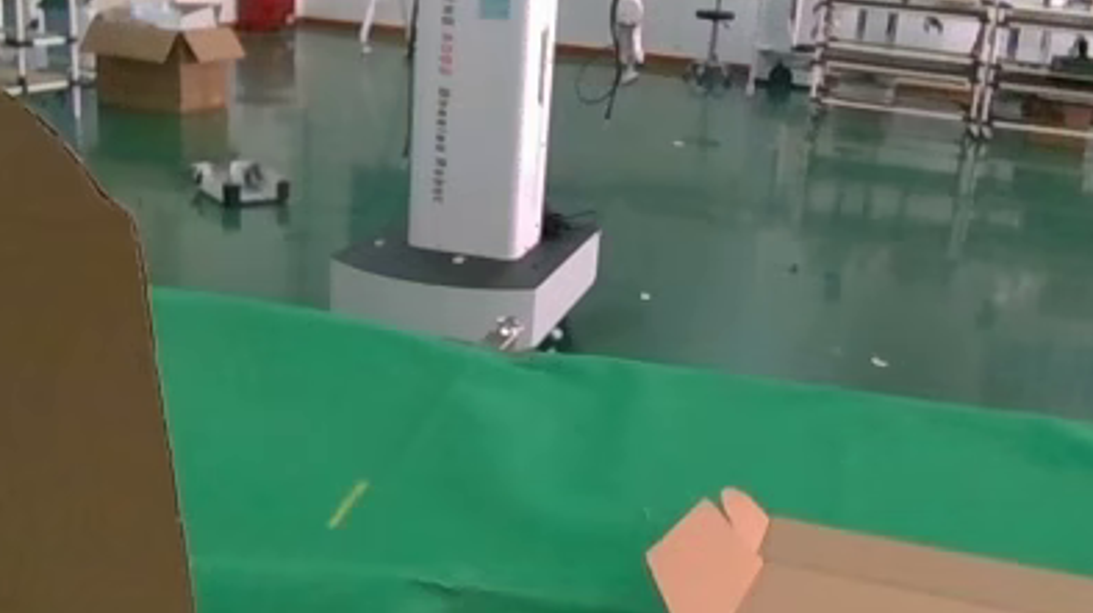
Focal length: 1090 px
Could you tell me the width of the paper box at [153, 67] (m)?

0.35 m

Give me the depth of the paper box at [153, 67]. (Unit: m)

4.72 m

